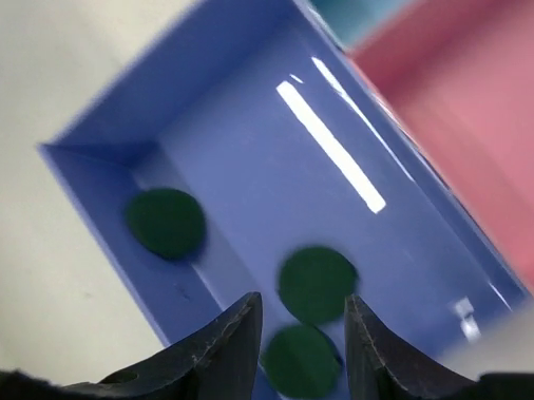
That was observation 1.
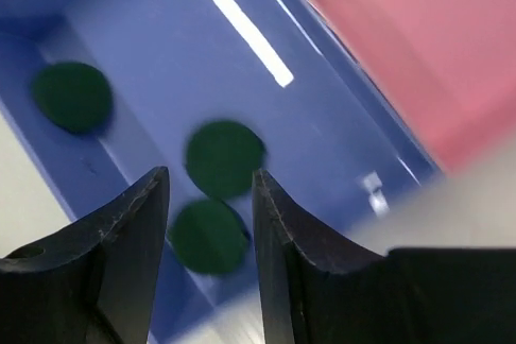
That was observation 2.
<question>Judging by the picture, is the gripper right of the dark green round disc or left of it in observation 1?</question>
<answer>Right</answer>
